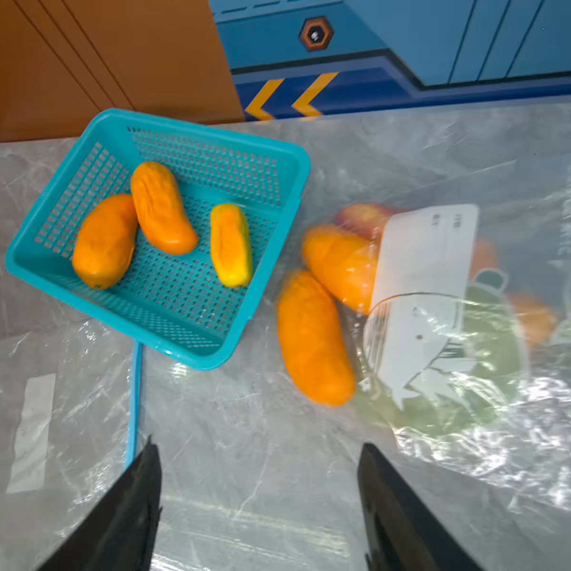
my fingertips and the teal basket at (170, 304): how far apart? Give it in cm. Around 38.9 cm
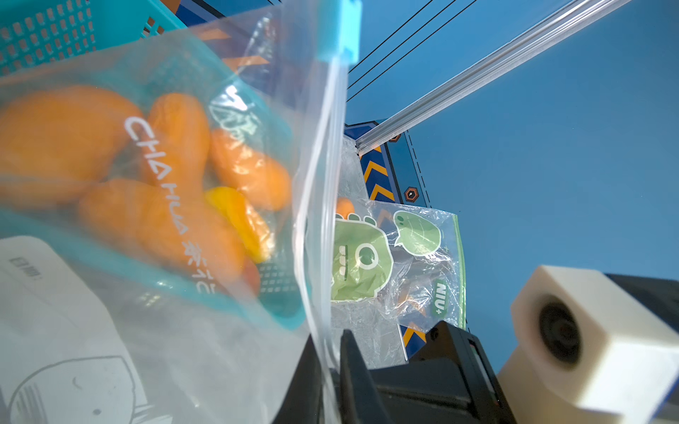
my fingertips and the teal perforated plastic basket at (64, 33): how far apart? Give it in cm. Around 36.1 cm
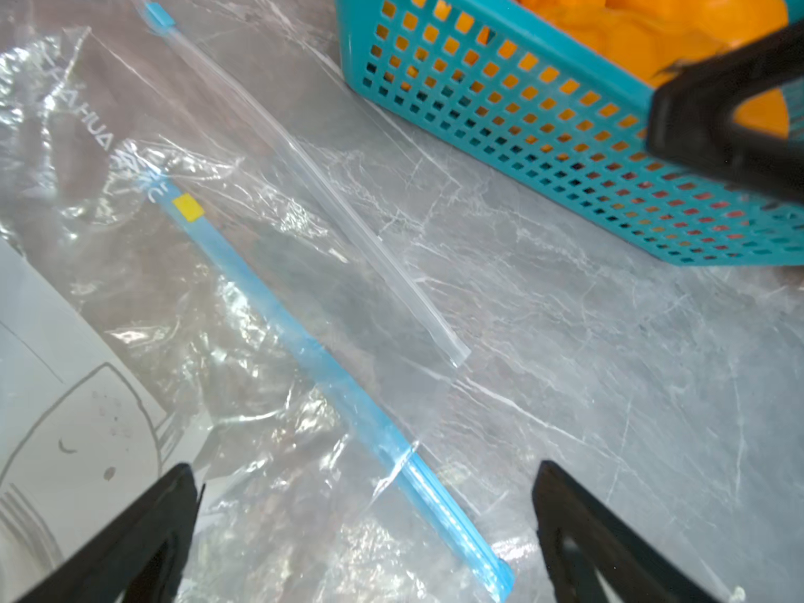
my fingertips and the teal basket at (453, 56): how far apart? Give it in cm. Around 16.7 cm
